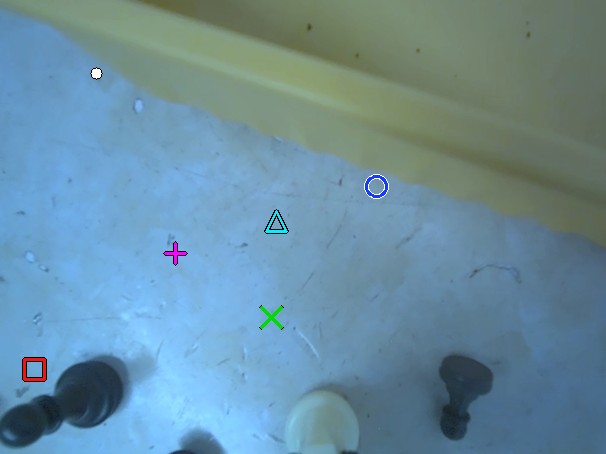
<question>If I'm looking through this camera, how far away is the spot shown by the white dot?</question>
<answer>Estimated at 12.9 cm.</answer>
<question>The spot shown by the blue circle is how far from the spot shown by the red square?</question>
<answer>~13.6 cm</answer>
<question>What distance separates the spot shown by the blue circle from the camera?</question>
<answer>Roughly 11.3 cm from the viewpoint.</answer>
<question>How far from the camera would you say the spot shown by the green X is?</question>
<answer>Roughly 11.4 cm.</answer>
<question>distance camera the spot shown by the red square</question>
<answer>It's 12.3 cm away.</answer>
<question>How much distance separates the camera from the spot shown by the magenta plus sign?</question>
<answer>Approximately 12.0 cm.</answer>
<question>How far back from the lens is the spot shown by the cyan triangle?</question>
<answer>11.7 cm from the camera.</answer>
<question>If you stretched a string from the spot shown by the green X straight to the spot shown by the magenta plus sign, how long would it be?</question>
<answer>4.0 cm or so.</answer>
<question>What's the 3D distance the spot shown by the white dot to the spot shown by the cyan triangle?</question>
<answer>The distance is about 8.1 cm.</answer>
